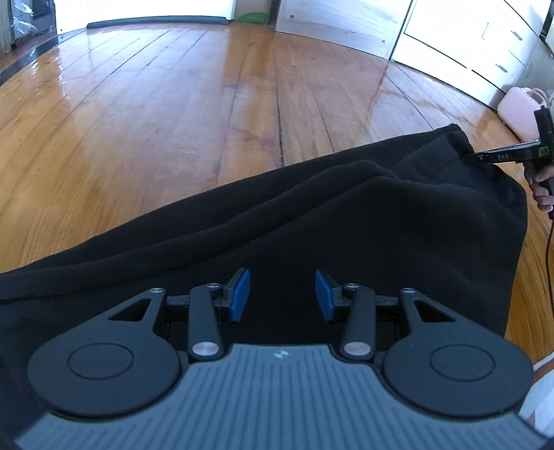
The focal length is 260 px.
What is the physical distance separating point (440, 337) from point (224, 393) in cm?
6.1

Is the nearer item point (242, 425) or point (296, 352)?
point (242, 425)

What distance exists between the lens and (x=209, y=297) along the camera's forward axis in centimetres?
9.3

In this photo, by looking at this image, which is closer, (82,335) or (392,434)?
(392,434)

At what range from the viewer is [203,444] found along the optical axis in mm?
34

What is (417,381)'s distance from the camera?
0.048 meters

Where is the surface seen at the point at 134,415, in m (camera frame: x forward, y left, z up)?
(0.037, 0.032, -0.040)

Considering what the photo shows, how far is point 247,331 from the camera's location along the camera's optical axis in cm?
15.5

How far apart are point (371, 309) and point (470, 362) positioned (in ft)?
0.135

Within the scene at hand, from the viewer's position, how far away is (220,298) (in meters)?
0.103

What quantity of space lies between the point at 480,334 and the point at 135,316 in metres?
0.120

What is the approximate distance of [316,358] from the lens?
0.061 meters

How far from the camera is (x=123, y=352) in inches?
2.16

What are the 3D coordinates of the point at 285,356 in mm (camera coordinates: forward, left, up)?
(62, 0, -33)

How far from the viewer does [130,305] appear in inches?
3.22

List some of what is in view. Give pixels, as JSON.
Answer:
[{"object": "wooden floor", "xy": [173, 121]}, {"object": "black garment", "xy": [346, 225]}]

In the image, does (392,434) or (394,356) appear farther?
(394,356)

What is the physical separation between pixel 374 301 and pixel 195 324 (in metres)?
0.065
